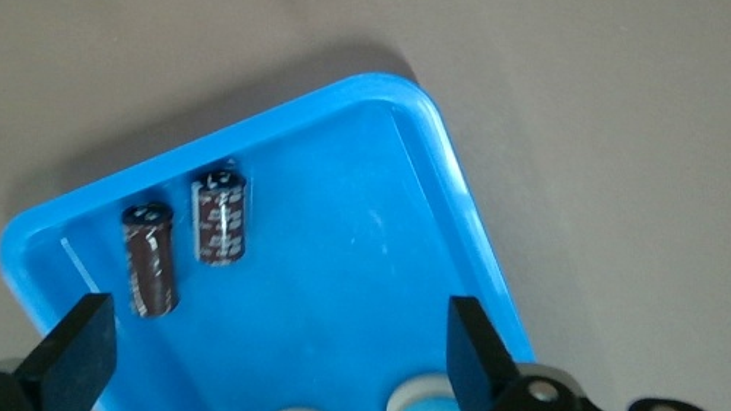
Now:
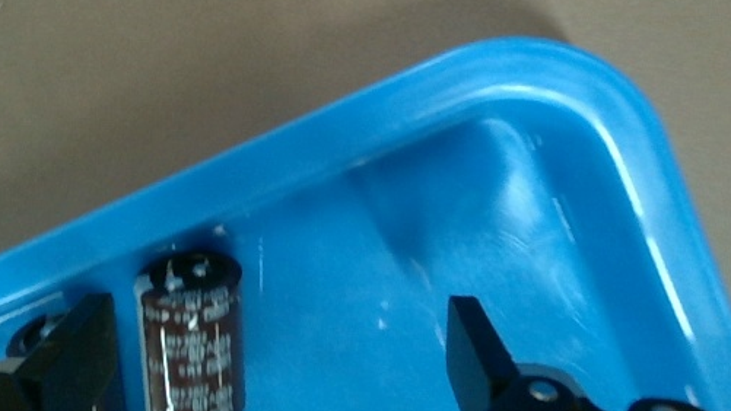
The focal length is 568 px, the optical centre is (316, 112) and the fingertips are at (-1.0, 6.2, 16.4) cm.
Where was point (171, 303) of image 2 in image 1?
[212, 193]
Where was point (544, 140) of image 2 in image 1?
[396, 117]
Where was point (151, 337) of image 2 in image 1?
[202, 210]
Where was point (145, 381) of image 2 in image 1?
[196, 234]
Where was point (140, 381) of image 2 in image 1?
[193, 235]
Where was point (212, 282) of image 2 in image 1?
[233, 184]
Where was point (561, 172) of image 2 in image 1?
[406, 133]
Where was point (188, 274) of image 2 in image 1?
[219, 181]
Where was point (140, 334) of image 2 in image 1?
[195, 210]
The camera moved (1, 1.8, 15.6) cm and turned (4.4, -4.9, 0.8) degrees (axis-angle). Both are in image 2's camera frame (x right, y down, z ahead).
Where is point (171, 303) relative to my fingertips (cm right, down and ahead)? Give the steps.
Match in image 1: (212, 193)
Lens distortion: small
With the camera's turn undone = (212, 193) rotated by (-4.4, 4.9, -0.8) degrees = (262, 238)
Shift in x = 262 - 171 = 91 px
Pixels from centre = 262 - 316 = -54 px
Depth = (focal length * move right - pixels from centre * move ahead) / shift = (568 * 1 - (-54) * 15.6) / 91 = (568 - (-842.4)) / 91 = 1410.4 / 91 = 15.5 cm
Right of the camera = (x - centre x) * depth / focal length = (171 - 316) * 15.5 / 568 = -4.0 cm
Down from the camera = (y - centre y) * depth / focal length = (303 - 112) * 15.5 / 568 = 5.2 cm
Offset = (right, down, depth) - fingertips = (-4.0, 5.2, 15.5) - (-1.0, 6.2, 16.4) = (-3.0, -1.0, -0.9) cm
Would closing now pinch that exact spot? maybe
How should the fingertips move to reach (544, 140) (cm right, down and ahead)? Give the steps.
Match in image 1: (396, 117)
Lens distortion: small
With the camera's turn undone = (396, 117) rotated by (-4.4, 4.9, -0.8) degrees = (447, 160)
Shift in x = 447 - 544 = -97 px
Pixels from centre = 447 - 316 = 131 px
Depth = (focal length * move right - pixels from centre * move ahead) / shift = (568 * 1 - 131 * 15.6) / (-97) = (568 - 2043.6) / (-97) = -1475.6 / (-97) = 15.2 cm
Right of the camera = (x - centre x) * depth / focal length = (544 - 316) * 15.2 / 568 = 6.1 cm
Down from the camera = (y - centre y) * depth / focal length = (140 - 112) * 15.2 / 568 = 0.7 cm
Offset = (right, down, depth) - fingertips = (6.1, 0.7, 15.2) - (-1.0, 6.2, 16.4) = (7.1, -5.5, -1.2) cm
Would closing now pinch that exact spot? no
